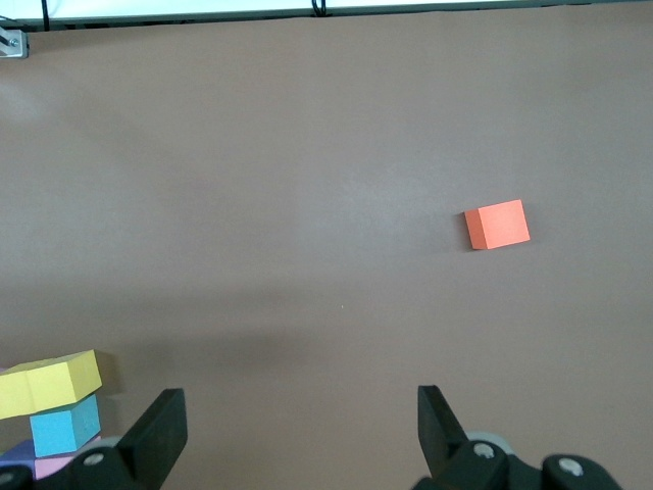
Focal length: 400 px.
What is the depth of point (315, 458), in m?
0.610
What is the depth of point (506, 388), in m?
0.606
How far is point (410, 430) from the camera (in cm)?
60.7
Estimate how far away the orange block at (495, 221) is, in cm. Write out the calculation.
Real size ≈ 5.7 cm
Endpoints: (492, 206), (501, 245)
Size in pixels = √((501 - 492)² + (245 - 206)²) = 40 px
Distance = focal length · real size / size in pixels = 400 · 5.7 / 40 = 57.0 cm
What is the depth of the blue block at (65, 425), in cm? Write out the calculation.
Real size ≈ 6.3 cm
Endpoints: (59, 408), (74, 450)
Size in pixels = √((74 - 59)² + (450 - 408)²) = 45 px
Distance = focal length · real size / size in pixels = 400 · 6.3 / 45 = 56.0 cm
